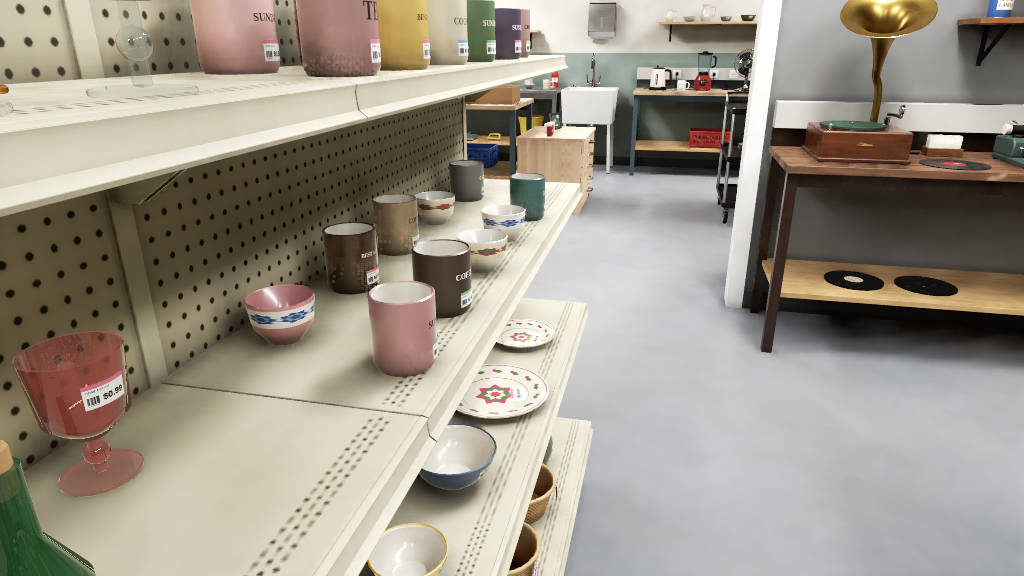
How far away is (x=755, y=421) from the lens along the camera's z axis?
2445 millimetres

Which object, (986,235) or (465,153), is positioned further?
(986,235)

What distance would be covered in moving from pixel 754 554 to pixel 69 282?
1780 mm

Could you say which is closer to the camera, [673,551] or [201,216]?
[201,216]

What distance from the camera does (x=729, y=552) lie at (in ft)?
5.97

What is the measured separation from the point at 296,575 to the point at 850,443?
230.8cm

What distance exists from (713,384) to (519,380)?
1.51 metres

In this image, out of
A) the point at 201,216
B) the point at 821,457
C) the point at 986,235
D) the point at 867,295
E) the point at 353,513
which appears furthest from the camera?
the point at 986,235

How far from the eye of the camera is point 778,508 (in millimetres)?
1990

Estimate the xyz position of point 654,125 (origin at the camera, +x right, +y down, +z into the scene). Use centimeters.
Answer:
(159.0, -181.3, 728.2)

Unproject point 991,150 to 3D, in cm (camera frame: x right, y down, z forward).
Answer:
(216.9, -62.2, 295.3)

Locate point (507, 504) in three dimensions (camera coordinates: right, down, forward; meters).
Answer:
(-0.007, 0.356, 1.074)

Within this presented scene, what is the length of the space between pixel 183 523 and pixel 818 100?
324.0 cm

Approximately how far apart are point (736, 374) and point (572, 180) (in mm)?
2802

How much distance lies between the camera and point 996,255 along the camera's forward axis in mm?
3122

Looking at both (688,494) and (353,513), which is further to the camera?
(688,494)

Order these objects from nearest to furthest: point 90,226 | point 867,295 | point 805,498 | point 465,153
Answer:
1. point 90,226
2. point 465,153
3. point 805,498
4. point 867,295

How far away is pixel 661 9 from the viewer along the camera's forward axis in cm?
686.6

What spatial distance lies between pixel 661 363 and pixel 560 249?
1728 millimetres

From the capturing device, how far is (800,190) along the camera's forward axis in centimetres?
322.0

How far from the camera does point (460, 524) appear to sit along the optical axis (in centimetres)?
103.0

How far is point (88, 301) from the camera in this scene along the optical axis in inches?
25.42

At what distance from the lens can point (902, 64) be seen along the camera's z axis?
2.94 metres
